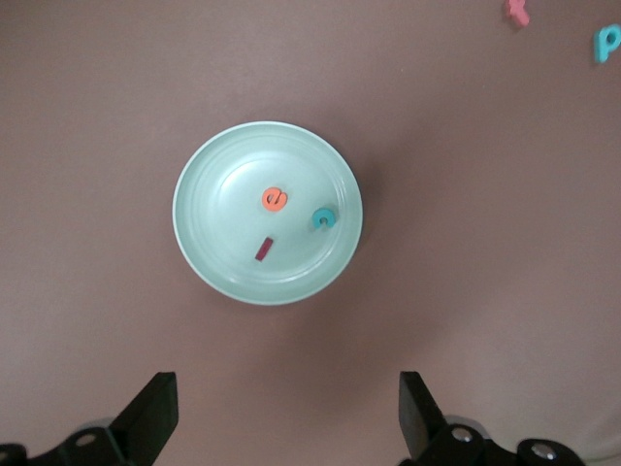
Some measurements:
Prompt: I'd like to know the distance between the green plate near (x=218, y=267) and the spot at pixel (x=459, y=433).
A. 25 inches
B. 14 inches
Response: B

Prompt: Depth check: which is nearer the camera, the green plate near (x=218, y=267) or the spot at pixel (x=459, y=433)?
A. the spot at pixel (x=459, y=433)
B. the green plate near (x=218, y=267)
Response: A

Prompt: When you look at this picture and think about how far things are from the camera, which would you say is nearer, the spot at pixel (x=281, y=84) or the spot at pixel (x=360, y=369)?
A. the spot at pixel (x=360, y=369)
B. the spot at pixel (x=281, y=84)
Response: B

Prompt: In this photo, does the spot at pixel (x=142, y=123) lie less than 7.7 inches from the point the shot was taken from?
A. No
B. Yes
Response: A

Prompt: how far between the spot at pixel (x=360, y=369) and the spot at pixel (x=142, y=123)
A. 15 inches
B. 154 inches
C. 71 inches
D. 33 inches
Response: A

Prompt: please estimate depth for the spot at pixel (x=293, y=203)
A. 16 inches
B. 8 inches
C. 6 inches
D. 11 inches
Response: A

Prompt: How far back from the lens is the spot at pixel (x=64, y=112)?
A. 7 inches
B. 15 inches
Response: B

Prompt: How much distance separates the camera from the spot at pixel (x=487, y=19)?
A. 3 inches
B. 2 inches
C. 7 inches
D. 15 inches
Response: D

